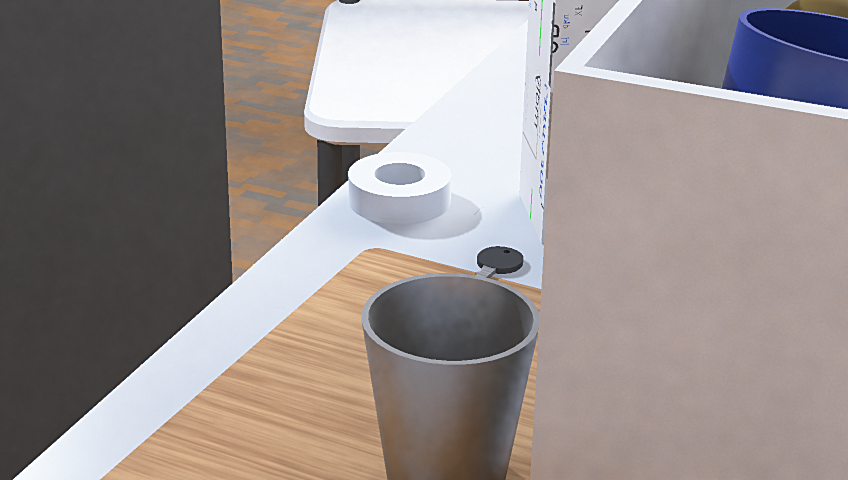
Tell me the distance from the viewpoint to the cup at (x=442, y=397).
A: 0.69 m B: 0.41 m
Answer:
A
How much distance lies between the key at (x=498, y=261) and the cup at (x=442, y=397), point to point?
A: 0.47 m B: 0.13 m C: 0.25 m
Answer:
C
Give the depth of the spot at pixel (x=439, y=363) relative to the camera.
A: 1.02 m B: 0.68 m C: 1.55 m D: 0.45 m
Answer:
B
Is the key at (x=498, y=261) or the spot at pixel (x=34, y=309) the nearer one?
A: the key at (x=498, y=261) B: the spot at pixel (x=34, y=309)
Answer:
A
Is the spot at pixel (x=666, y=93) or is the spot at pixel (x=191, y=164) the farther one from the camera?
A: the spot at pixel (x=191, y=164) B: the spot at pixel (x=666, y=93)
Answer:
A
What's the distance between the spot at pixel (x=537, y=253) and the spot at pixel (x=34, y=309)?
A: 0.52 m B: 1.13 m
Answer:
A
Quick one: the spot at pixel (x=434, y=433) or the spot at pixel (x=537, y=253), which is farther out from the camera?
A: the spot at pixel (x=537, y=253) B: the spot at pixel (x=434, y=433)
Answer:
A
